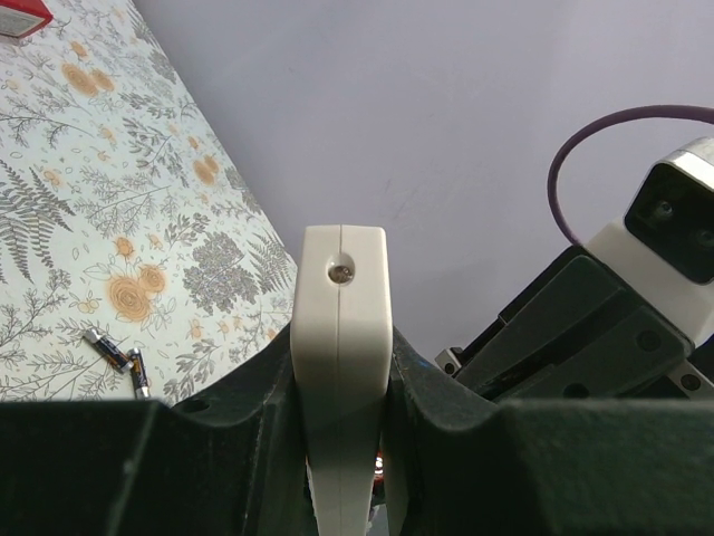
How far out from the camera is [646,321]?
160mm

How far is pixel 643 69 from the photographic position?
2.030 feet

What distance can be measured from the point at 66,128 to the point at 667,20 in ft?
2.504

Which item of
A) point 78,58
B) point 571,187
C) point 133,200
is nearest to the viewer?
point 133,200

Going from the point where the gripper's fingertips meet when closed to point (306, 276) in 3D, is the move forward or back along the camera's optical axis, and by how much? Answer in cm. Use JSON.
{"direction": "back", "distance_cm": 5.8}

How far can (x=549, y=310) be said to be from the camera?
0.577 feet

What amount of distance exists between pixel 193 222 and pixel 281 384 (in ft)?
1.592

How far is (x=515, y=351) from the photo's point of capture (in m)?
0.174

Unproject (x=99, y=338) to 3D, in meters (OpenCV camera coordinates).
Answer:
(-0.188, 0.051, 0.329)

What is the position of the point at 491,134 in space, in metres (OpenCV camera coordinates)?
(0.224, -0.215, 0.683)

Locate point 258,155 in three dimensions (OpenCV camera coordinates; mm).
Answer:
(-156, -202, 759)

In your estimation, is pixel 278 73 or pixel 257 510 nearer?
pixel 257 510

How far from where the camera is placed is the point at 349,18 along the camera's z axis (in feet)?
2.216

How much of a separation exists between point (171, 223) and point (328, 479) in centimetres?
43.3

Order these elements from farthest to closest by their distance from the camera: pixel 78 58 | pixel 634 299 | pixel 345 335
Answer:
pixel 78 58
pixel 634 299
pixel 345 335

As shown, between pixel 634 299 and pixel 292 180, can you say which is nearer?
pixel 634 299

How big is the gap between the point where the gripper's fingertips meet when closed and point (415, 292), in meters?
0.639

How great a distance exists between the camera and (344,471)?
116 millimetres

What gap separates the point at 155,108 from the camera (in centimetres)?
58.1

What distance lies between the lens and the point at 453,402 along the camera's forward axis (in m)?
0.078

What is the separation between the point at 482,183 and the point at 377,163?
17.4 cm

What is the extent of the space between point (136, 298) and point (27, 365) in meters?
0.118

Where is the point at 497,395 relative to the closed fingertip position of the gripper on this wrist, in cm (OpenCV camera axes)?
(6.0, 3.1, 2.2)

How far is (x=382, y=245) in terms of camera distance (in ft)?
0.319

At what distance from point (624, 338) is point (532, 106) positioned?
0.599 m

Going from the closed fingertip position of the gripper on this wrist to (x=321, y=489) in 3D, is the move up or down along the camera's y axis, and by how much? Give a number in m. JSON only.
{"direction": "down", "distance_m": 0.044}

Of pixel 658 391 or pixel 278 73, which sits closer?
pixel 658 391
